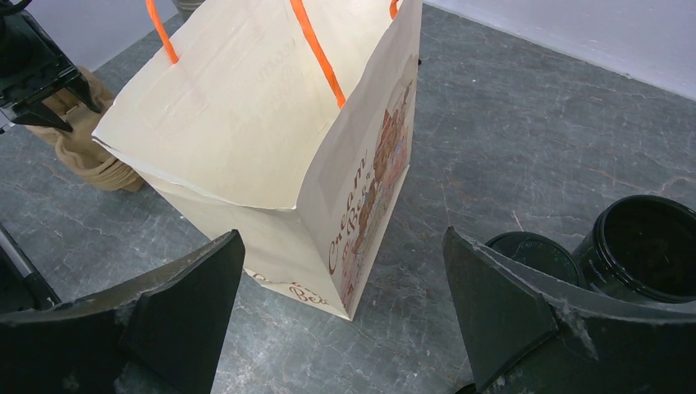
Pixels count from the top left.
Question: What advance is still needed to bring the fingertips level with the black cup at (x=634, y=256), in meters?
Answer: about 0.094 metres

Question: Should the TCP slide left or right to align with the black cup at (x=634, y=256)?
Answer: right

